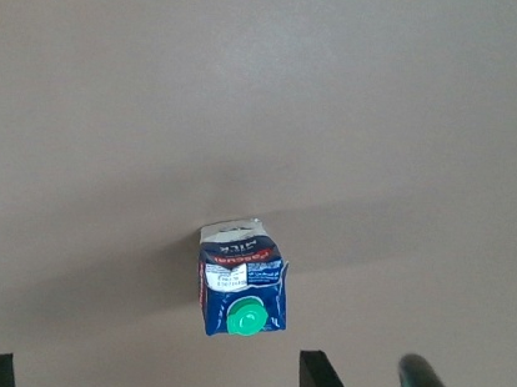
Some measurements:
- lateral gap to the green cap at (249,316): Right: 6.3 centimetres.
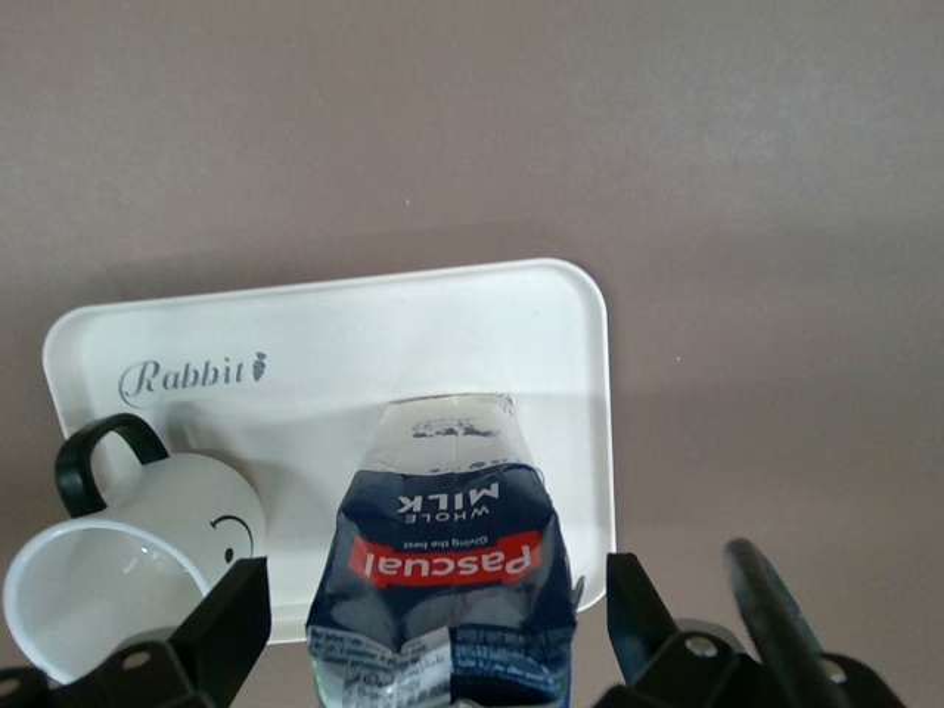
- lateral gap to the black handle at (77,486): Left: 17.1 centimetres.
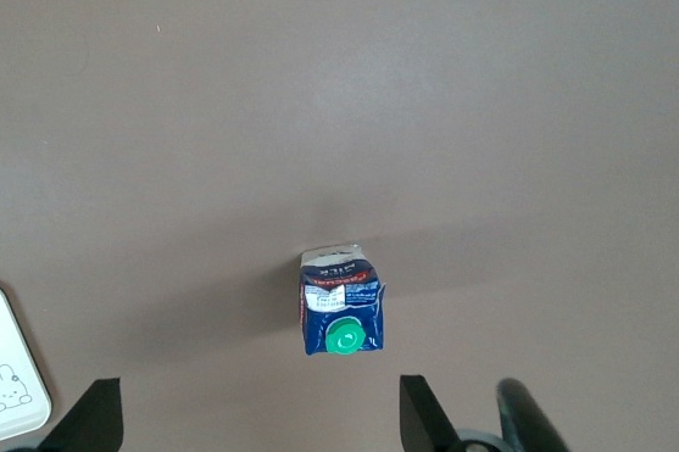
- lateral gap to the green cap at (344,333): Right: 5.8 centimetres.
